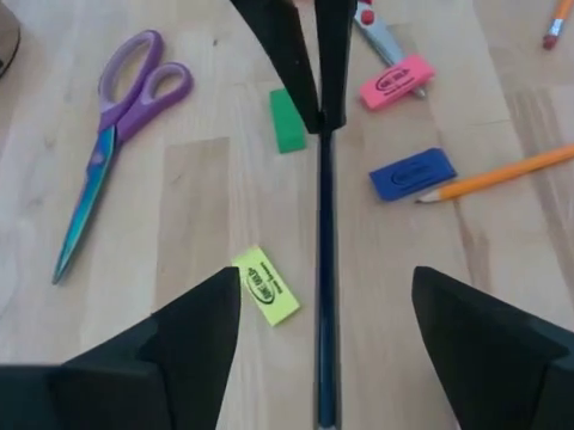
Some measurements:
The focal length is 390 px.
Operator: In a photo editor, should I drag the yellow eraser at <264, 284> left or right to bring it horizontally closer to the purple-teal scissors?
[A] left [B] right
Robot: A
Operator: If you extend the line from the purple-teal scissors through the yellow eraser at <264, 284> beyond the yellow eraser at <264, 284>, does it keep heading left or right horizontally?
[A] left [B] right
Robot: B
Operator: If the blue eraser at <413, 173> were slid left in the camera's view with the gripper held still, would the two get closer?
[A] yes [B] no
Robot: A
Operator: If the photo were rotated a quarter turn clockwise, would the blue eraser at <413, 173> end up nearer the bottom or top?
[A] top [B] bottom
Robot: B
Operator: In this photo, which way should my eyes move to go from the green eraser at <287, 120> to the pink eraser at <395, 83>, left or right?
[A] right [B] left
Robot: A
